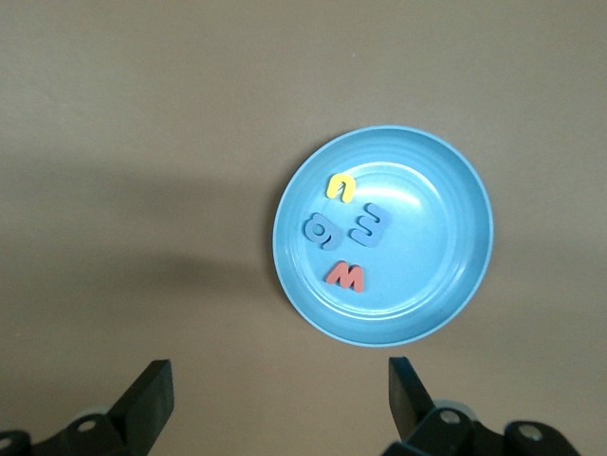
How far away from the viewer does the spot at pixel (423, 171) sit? 0.333 metres
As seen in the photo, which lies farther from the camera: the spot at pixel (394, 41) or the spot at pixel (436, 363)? the spot at pixel (436, 363)
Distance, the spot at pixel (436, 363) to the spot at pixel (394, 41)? 0.309 metres
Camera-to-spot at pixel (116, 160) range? 0.319 metres
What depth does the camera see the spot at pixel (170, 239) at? 0.333 metres
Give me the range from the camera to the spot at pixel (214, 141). 0.322 metres
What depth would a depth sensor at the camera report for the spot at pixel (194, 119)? 0.318 metres
